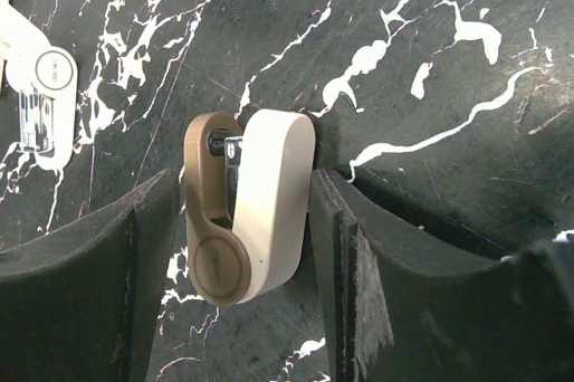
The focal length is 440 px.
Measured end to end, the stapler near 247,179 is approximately 5.9 cm.
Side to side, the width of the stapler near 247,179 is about 4.1 cm.
